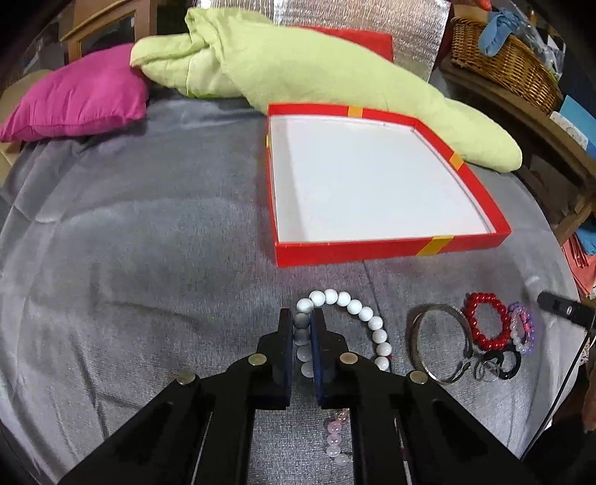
I want to know how far point <216, 333> is from the camera. Answer in a sentence.
Answer: As far as I can tell, point <216, 333> is 130 mm from the camera.
I want to know how far point <379, 356> is from the camera. Answer in a sentence.
Answer: As far as I can tell, point <379, 356> is 129 mm from the camera.
I want to know how far point <483, 206> is from the camera. Answer in a sentence.
Answer: As far as I can tell, point <483, 206> is 217 mm from the camera.
I want to know how far point <196, 85> is from the camera. Answer in a sentence.
Answer: As far as I can tell, point <196, 85> is 271 mm from the camera.
